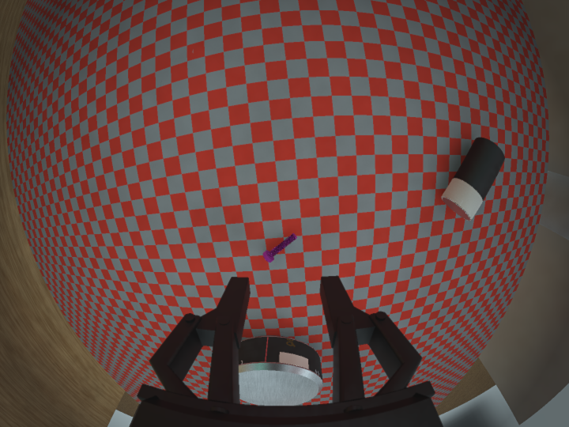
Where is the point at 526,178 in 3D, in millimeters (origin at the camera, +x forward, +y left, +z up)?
(114, -224, 33)

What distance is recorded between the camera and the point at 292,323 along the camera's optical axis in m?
0.157

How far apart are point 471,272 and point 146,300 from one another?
28.8cm

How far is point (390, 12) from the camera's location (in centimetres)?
8.6

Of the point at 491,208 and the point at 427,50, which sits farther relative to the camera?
the point at 491,208

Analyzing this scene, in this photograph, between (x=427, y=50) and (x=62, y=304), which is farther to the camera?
(x=62, y=304)

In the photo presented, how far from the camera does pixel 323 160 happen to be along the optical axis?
11.9 cm

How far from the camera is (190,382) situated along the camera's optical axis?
0.661 feet

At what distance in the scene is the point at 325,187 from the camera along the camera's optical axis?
124mm

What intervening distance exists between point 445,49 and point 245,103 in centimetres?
13.9

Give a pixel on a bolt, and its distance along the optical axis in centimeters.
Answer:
(278, 247), 13.0 centimeters

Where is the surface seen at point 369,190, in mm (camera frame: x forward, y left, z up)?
(123, -50, 14)

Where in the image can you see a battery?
(474,178)

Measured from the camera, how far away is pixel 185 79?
104mm

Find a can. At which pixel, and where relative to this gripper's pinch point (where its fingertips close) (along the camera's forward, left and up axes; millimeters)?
(278, 371), offset (15, 4, -73)

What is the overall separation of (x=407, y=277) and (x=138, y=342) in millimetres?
275

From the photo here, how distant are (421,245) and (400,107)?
0.306 feet

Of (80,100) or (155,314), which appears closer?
(80,100)

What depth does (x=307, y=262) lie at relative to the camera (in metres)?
0.139

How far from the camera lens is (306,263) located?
0.140 meters
